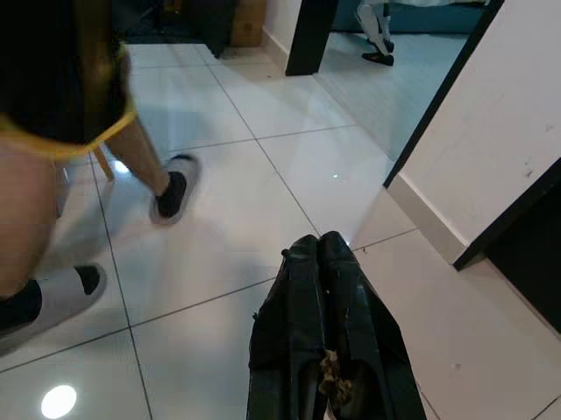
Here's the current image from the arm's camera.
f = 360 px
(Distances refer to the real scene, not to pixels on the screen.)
**Question:** Please estimate how far point (523, 328) lies from point (255, 170).
**Answer:** 929 mm

**Question:** Need depth of point (255, 170) from the camera.
**Answer:** 1184 mm

**Question:** how far away is point (498, 115) from the camera in this shot
**Answer:** 892 mm

**Question:** Is point (279, 136) more in the foreground than point (523, 328)? Return a boolean.
**Answer:** false

**Question:** What distance separates point (545, 350) from the camera?
**Answer:** 966 mm

**Question:** How far apart, point to point, are point (473, 135) and point (279, 136)?
**Answer:** 653 mm

**Question:** From where this photo was taken, how far away is point (473, 135)?
**Answer:** 952 mm

**Question:** Point (312, 223) is how far from the camera?
**Answer:** 1088 mm

